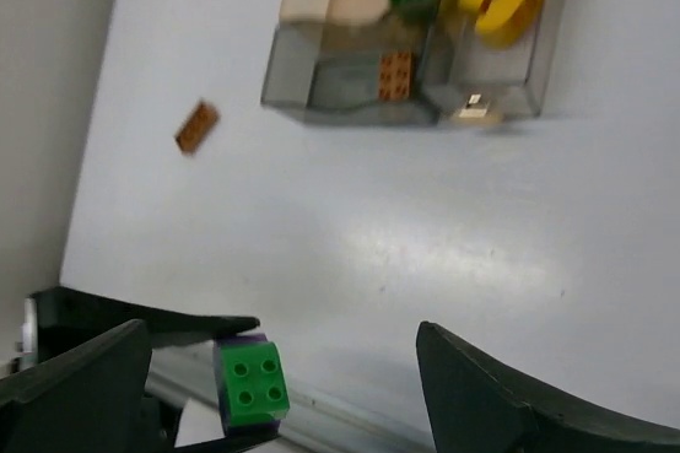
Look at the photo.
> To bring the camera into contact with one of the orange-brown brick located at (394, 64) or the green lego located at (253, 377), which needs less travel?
the green lego
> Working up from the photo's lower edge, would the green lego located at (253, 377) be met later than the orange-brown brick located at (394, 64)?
no
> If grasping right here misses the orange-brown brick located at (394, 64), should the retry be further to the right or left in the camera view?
right
